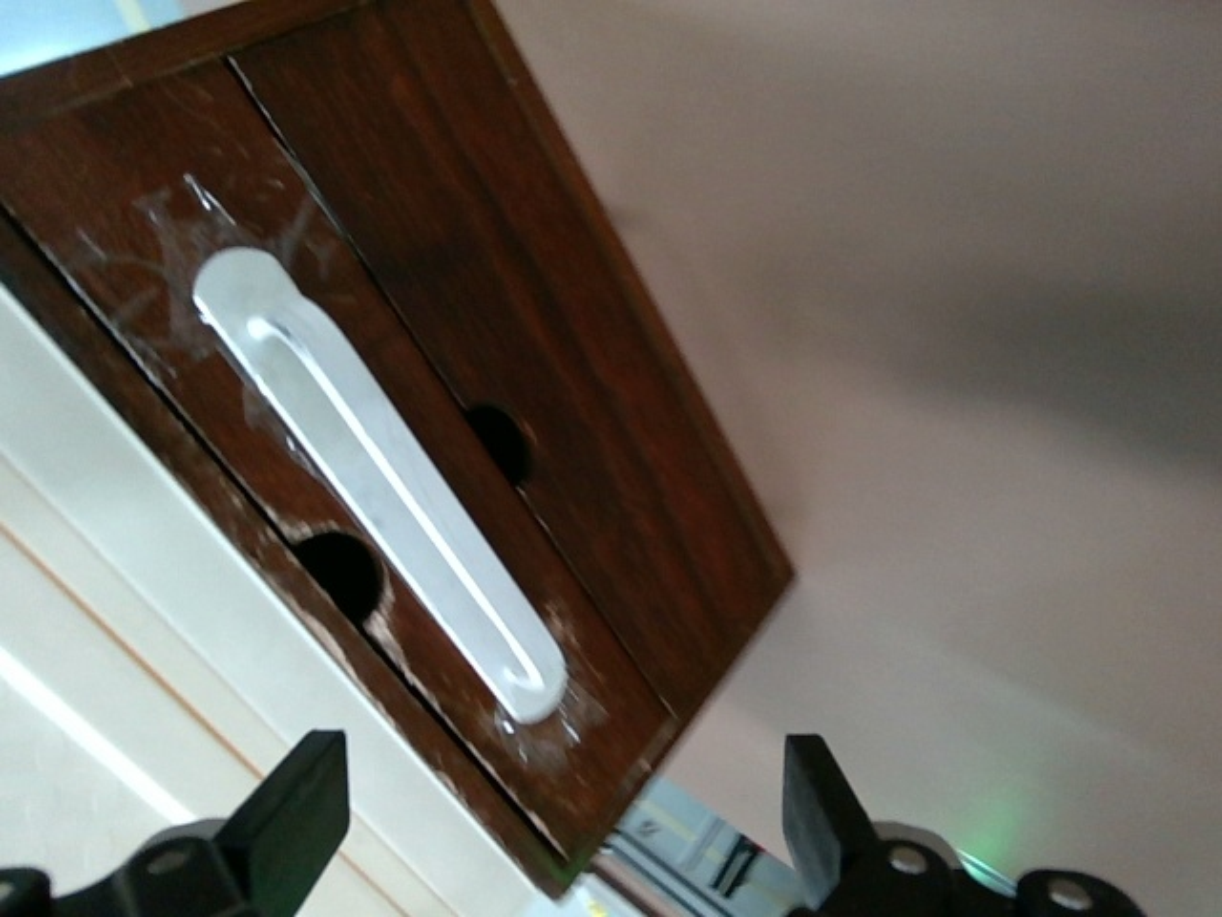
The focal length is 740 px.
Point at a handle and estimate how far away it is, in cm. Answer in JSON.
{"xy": [281, 339], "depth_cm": 24.4}
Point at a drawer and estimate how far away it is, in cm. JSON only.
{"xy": [375, 144], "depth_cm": 28.0}
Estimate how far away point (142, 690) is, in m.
0.237
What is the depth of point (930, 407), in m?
0.308
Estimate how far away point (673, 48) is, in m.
0.277
